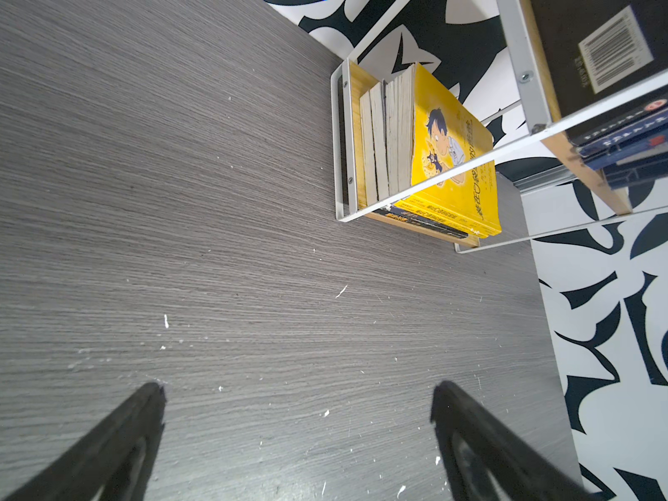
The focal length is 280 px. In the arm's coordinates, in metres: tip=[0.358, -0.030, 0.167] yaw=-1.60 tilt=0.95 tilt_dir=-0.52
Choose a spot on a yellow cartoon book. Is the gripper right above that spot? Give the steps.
Yellow cartoon book: at (445, 143)
Spot straight below the gripper: (183, 369)
Error right in the image ≈ 0.251 m
Error up in the image ≈ 0.231 m
Image right, in the arm's axes = (cos(yaw), sin(yaw)) = (cos(-1.60), sin(-1.60)) = (-0.029, -1.000)
Image up, in the arm's axes = (-sin(yaw), cos(yaw)) = (1.000, -0.029)
Move = error right × image right + error up × image up = 0.251 × (-0.029, -1.000) + 0.231 × (1.000, -0.029) = (0.224, -0.258) m
Target = tip + move = (0.358, -0.030) + (0.224, -0.258) = (0.582, -0.288) m
Distance to move = √(0.224² + (-0.258)²) = 0.342 m
Lined up (within 0.02 m)? 0.342 ≥ 0.02, so no
